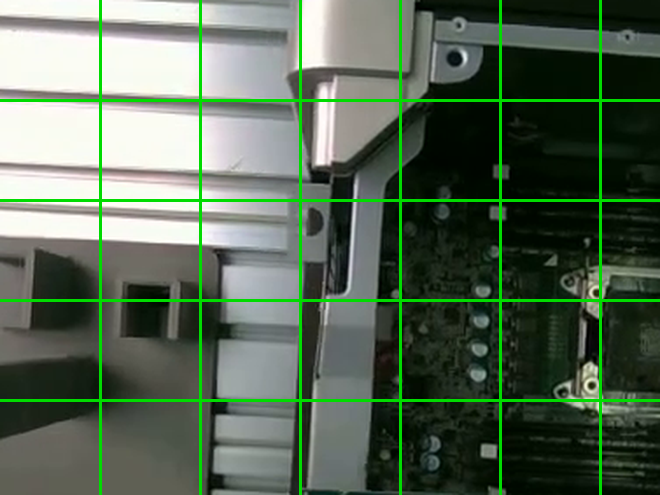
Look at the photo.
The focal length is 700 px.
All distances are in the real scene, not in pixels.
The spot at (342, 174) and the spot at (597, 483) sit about 22 centimeters from each other.
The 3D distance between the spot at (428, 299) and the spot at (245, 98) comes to 15 centimeters.
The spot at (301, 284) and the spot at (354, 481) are 18 centimeters apart.
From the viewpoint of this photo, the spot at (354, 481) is 19 centimeters away.
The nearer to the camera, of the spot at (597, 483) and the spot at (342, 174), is the spot at (342, 174).
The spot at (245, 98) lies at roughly 38 centimeters from the camera.
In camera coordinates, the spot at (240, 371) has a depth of 36 centimeters.
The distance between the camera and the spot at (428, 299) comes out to 35 centimeters.
